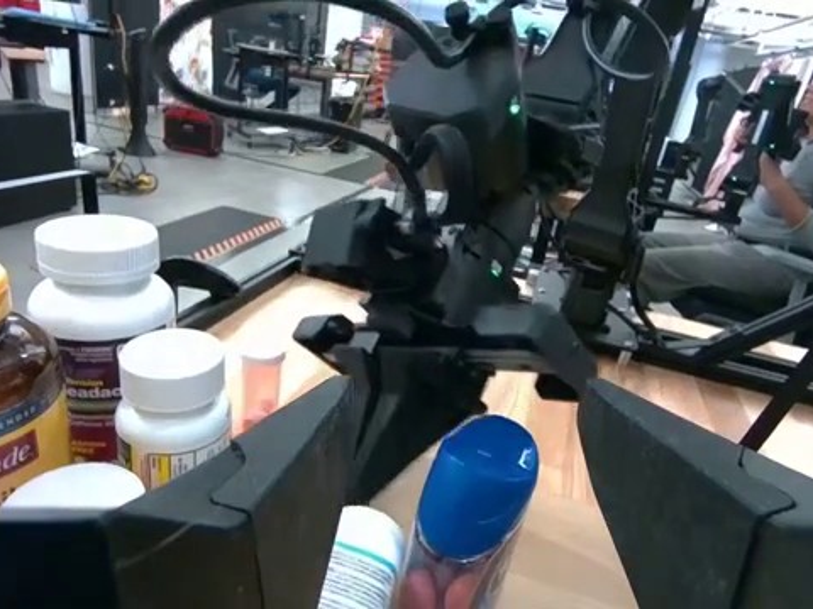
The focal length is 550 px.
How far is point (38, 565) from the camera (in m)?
0.03
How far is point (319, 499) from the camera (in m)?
0.08
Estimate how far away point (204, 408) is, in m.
0.24
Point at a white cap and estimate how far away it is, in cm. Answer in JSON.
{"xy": [97, 247], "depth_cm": 24.1}
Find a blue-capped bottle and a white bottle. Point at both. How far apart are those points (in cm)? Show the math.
Blue-capped bottle: at (481, 476), depth: about 20.2 cm
White bottle: at (173, 415), depth: about 23.3 cm
Difference across the image: about 12.9 cm
Depth difference = 23.3 - 20.2 = 3.1 cm
Straight-line distance = sqrt(difference across the image^2 + depth difference^2) = sqrt(12.9^2 + 3.1^2) = 13.3 cm
